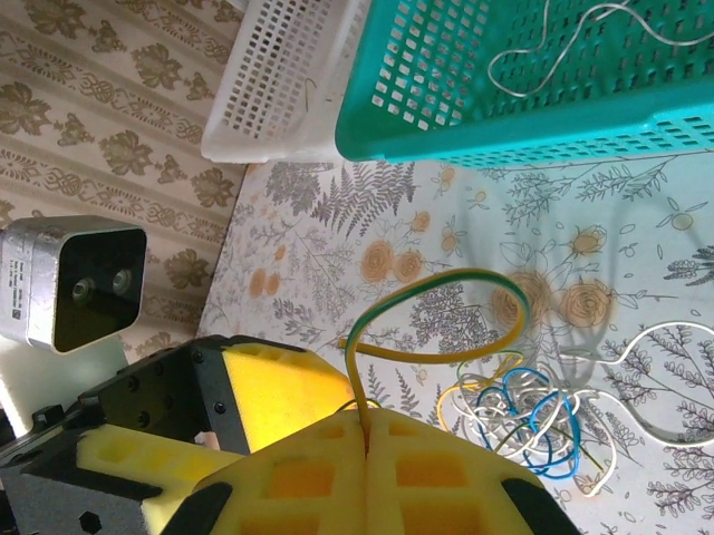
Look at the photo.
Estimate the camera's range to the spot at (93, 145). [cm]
About 61.4 cm
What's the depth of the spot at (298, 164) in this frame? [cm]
About 55.9 cm
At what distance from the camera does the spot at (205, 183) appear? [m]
About 0.718 m
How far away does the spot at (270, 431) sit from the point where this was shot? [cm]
About 19.3 cm
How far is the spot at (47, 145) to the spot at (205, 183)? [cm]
About 21.8 cm
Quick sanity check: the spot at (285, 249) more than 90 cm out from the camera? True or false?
False
